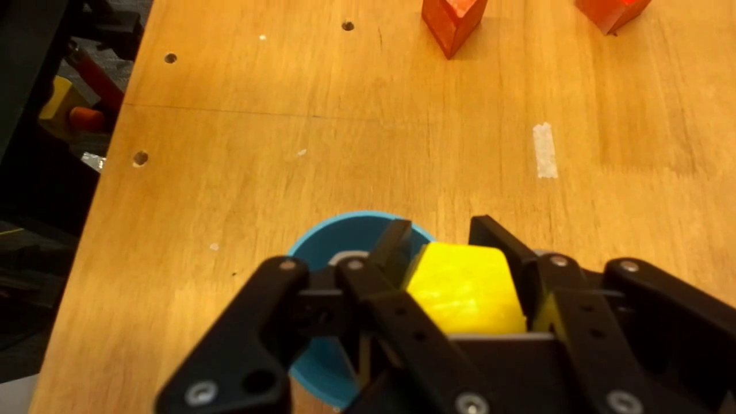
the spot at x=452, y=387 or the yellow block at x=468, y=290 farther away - the yellow block at x=468, y=290
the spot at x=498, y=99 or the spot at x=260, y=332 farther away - the spot at x=498, y=99
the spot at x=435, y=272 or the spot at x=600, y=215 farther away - the spot at x=600, y=215
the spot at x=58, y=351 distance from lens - 24.2 centimeters
